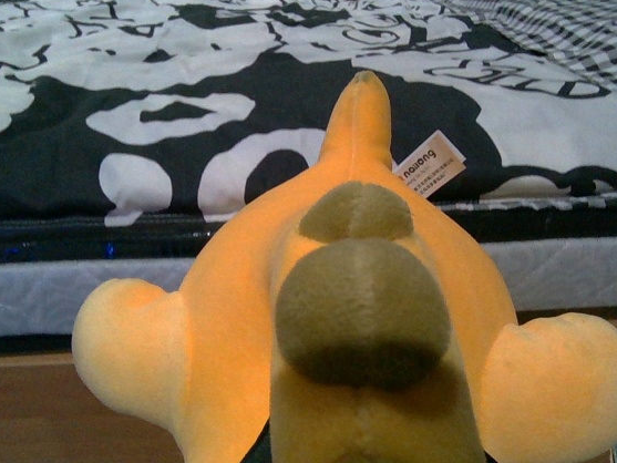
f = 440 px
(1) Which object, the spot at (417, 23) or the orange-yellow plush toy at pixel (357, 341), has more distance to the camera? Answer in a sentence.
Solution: Given the spot at (417, 23) and the orange-yellow plush toy at pixel (357, 341), the farther one from the lens is the spot at (417, 23).
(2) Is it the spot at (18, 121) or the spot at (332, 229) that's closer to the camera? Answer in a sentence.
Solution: Looking at the spot at (18, 121) and the spot at (332, 229), the camera sits closer to the spot at (332, 229).
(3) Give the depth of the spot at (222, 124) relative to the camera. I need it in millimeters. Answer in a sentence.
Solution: From where the picture was taken, the spot at (222, 124) is about 292 millimetres away.
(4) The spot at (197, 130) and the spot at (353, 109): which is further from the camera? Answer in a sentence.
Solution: Checking the spot at (197, 130) against the spot at (353, 109), the farther from the camera turns out to be the spot at (197, 130).
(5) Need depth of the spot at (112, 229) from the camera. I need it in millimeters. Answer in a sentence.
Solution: The camera is separated from the spot at (112, 229) by 256 millimetres.
